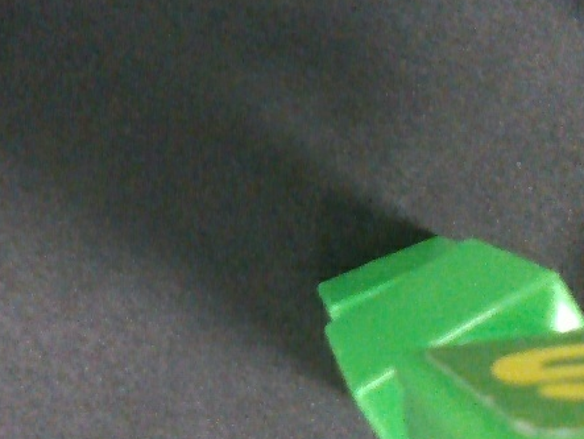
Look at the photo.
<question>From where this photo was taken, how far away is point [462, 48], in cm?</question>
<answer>around 18.6cm</answer>
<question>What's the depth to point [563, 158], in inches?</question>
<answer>around 7.3in</answer>
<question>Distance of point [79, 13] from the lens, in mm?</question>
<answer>around 184mm</answer>
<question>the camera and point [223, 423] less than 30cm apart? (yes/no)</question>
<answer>yes</answer>
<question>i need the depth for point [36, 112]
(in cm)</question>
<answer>around 18.4cm</answer>
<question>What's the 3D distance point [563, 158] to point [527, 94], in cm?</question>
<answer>around 1.7cm</answer>
